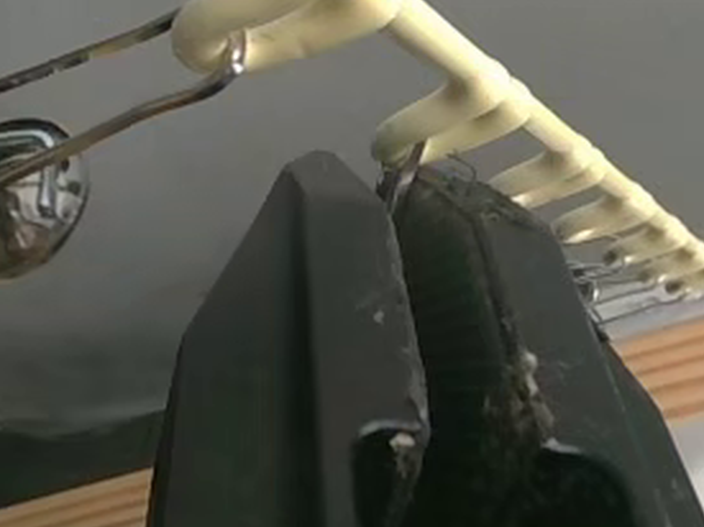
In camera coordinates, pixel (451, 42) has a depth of 4 in.
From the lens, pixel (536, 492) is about 3 in away.
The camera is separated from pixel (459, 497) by 3 in.
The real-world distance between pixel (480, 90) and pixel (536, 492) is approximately 2 in.
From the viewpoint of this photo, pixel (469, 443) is 3 in away.
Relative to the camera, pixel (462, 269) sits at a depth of 3 in.
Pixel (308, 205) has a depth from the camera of 3 in.
